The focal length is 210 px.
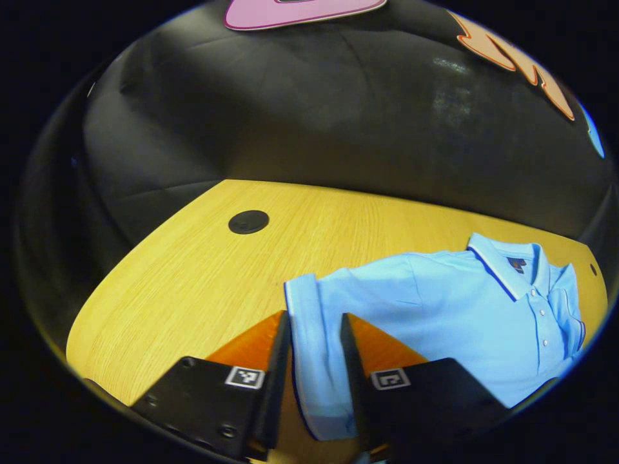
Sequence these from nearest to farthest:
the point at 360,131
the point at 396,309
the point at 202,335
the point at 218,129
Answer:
the point at 202,335 → the point at 396,309 → the point at 360,131 → the point at 218,129

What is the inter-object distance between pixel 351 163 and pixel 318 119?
0.088 m

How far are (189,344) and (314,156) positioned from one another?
0.299 m

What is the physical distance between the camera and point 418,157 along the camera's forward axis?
0.812ft

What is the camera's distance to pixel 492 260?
0.558 ft

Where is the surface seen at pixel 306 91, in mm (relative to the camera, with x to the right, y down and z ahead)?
(-6, -211, 214)

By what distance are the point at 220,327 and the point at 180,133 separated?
1.179 ft

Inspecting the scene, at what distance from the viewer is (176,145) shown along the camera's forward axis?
0.957 feet

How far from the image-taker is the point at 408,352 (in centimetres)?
7.9

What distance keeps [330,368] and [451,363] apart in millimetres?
75

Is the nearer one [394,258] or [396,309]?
[396,309]

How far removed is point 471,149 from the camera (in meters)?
0.206

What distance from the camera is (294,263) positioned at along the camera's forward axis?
0.609ft

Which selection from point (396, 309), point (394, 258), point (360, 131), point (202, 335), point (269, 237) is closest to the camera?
point (202, 335)

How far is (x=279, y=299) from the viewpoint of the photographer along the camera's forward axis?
0.496 ft

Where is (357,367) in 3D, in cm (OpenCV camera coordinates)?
(2.2, 7.3, 7.6)

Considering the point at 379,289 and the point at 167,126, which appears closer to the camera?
the point at 379,289

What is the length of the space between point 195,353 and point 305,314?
90 millimetres

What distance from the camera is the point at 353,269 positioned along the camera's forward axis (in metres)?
0.177

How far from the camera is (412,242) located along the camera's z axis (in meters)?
0.213

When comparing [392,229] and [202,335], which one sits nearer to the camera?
[202,335]

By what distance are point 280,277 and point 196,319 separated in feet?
0.270

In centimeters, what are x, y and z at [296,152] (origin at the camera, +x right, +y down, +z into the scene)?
(-2.0, -13.6, 28.9)
